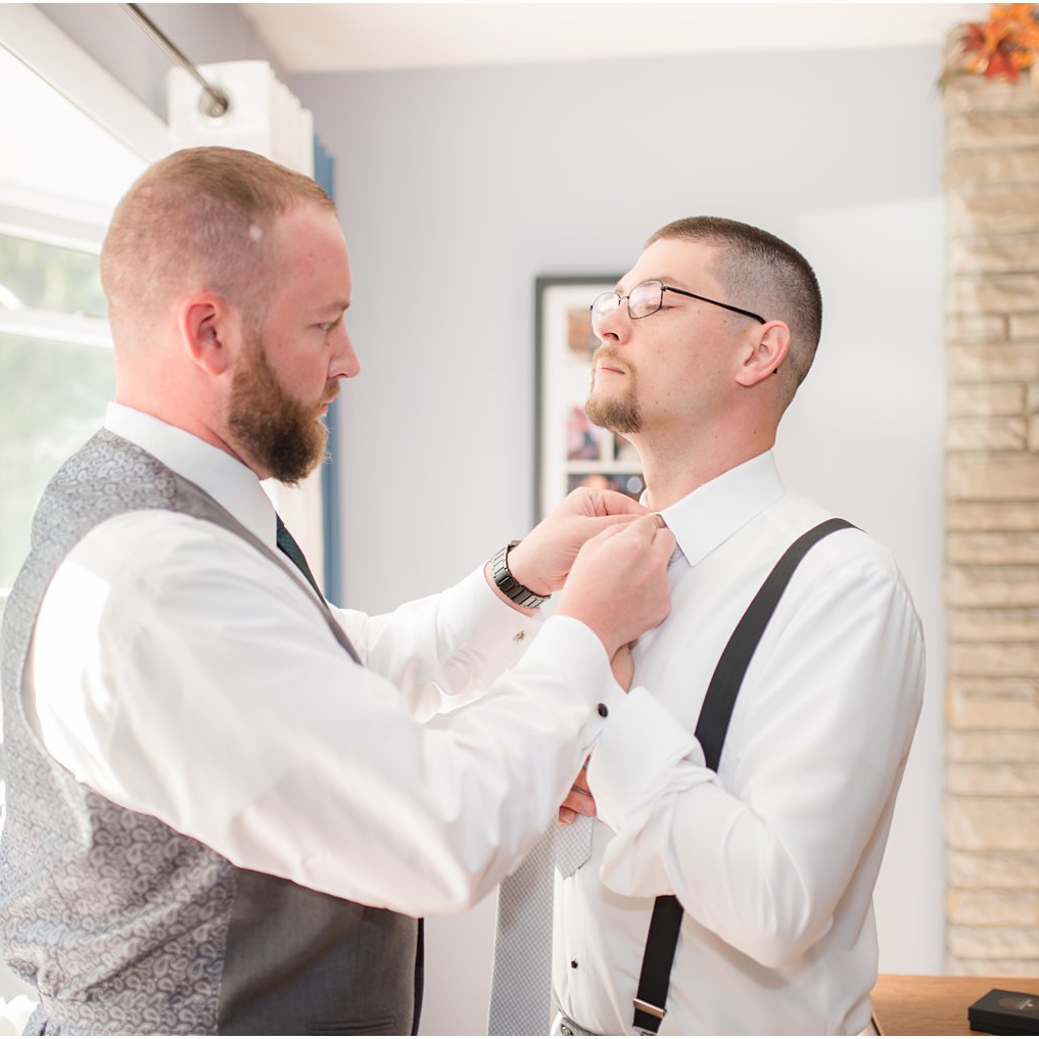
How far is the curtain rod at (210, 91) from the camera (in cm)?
297.3
